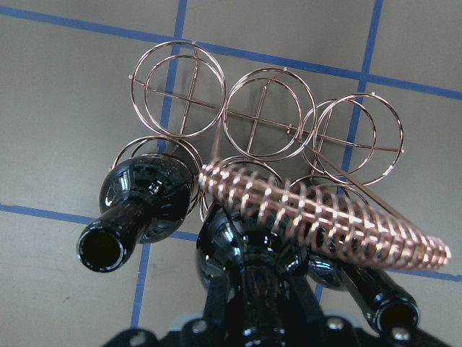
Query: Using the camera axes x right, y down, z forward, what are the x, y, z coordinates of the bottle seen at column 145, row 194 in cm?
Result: (-6.4, 1.7, 23.6)
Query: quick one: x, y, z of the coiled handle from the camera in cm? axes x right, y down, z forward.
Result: (3.9, 2.0, 10.9)
